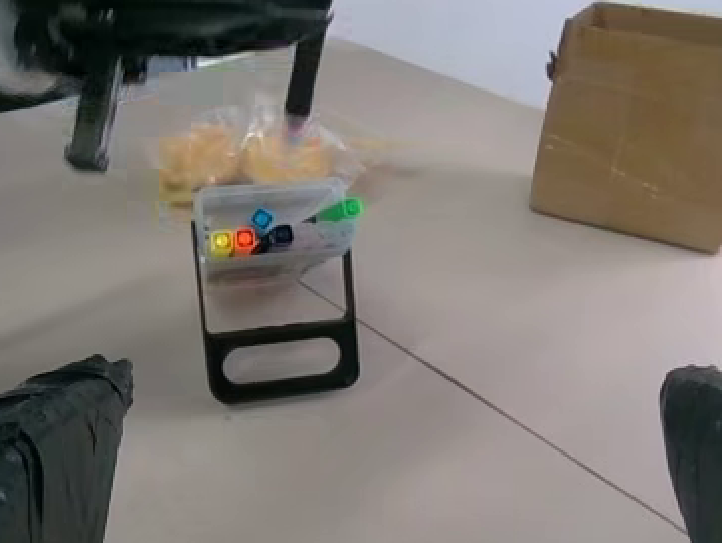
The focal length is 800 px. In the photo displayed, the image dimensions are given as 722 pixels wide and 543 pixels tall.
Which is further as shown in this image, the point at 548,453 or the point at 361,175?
the point at 361,175

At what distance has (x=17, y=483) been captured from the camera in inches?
2.56

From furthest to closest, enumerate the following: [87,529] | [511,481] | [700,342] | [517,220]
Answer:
[517,220], [700,342], [511,481], [87,529]

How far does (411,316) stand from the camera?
434 millimetres

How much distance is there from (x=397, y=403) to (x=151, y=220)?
0.779ft

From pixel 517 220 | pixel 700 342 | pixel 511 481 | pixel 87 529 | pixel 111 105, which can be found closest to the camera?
pixel 87 529

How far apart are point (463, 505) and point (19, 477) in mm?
276

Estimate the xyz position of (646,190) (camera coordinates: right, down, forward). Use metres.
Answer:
(0.176, -0.050, 0.505)

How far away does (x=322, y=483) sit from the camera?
1.078 ft

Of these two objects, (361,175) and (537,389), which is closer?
(537,389)

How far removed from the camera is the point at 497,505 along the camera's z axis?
321mm

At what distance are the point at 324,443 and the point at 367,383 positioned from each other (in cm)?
4.6

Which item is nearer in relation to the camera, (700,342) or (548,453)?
(548,453)

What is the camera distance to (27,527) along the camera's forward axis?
0.07 m

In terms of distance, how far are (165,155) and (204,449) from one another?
0.858 feet

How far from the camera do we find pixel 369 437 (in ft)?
1.16

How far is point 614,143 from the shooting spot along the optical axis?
0.51 m

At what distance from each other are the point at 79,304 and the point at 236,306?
89 mm

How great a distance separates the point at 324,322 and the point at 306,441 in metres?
0.06

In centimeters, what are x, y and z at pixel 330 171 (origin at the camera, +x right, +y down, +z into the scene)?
(-2.1, -6.7, 54.7)

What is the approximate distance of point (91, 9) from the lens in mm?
243

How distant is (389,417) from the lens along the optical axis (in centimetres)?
36.6

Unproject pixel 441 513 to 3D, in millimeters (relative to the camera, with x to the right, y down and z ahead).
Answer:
(32, 98, 317)
